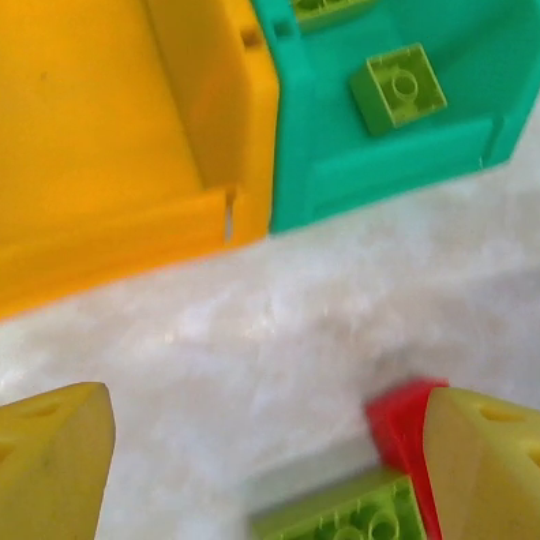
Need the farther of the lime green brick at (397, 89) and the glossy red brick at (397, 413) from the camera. The lime green brick is farther.
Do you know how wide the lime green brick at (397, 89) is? About 3.6 cm.
